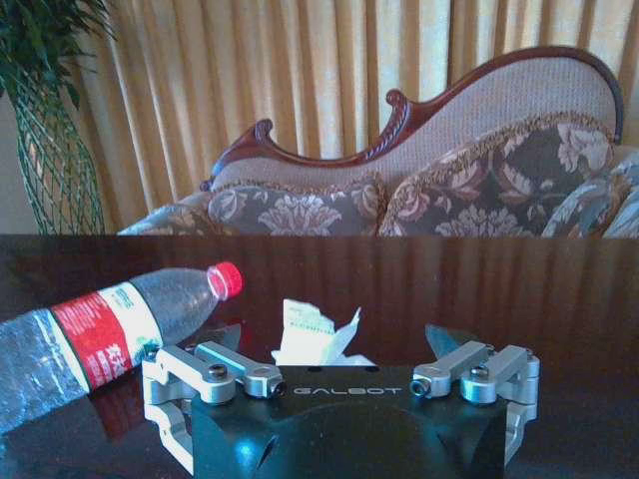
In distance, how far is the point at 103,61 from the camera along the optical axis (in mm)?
2288

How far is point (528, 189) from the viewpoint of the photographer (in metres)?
1.272

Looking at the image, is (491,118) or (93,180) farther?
(93,180)

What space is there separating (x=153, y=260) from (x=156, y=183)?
7.231 feet

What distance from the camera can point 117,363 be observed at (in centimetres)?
27.7

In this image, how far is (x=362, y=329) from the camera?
328 millimetres

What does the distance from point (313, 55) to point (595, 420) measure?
83.83 inches

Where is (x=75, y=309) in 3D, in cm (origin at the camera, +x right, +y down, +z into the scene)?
(-17.4, 4.9, 28.2)

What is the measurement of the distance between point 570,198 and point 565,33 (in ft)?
3.753

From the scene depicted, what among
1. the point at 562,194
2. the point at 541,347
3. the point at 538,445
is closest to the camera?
the point at 538,445

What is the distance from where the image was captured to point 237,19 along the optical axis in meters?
2.059

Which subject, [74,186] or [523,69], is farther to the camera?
[74,186]

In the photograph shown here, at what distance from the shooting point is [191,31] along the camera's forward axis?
2132mm

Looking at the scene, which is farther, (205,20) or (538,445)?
(205,20)

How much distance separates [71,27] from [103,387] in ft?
6.813

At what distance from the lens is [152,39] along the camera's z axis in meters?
2.191

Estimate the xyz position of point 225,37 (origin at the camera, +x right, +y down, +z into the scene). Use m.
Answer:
(-0.489, -1.111, 2.105)

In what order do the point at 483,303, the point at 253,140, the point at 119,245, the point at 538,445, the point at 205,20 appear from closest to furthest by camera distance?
the point at 538,445, the point at 483,303, the point at 119,245, the point at 253,140, the point at 205,20

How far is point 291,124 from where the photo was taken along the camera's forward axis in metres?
2.201

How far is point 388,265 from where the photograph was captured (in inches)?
17.09

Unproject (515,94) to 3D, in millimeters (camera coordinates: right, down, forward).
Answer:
(727, -537, 1408)

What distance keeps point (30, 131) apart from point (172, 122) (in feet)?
2.515

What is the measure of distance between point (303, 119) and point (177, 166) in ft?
2.851
